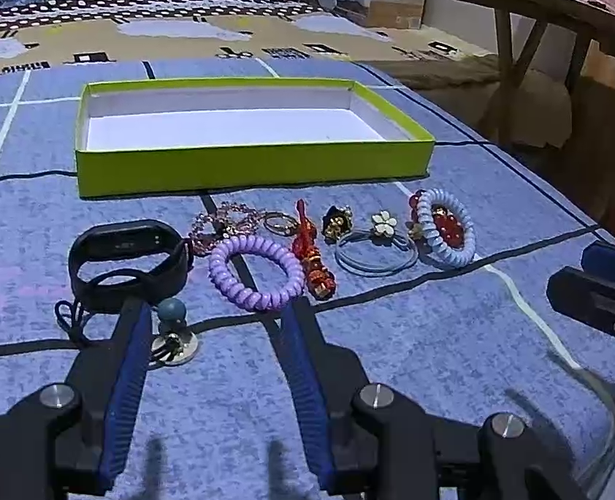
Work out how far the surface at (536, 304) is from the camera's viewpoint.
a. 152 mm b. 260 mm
b
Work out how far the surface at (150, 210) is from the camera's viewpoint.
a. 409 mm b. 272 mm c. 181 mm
b
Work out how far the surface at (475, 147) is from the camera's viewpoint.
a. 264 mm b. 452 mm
b
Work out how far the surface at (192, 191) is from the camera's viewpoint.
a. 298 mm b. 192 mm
a
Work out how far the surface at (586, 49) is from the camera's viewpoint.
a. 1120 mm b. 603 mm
a
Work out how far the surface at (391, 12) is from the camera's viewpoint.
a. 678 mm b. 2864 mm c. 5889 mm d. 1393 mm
d
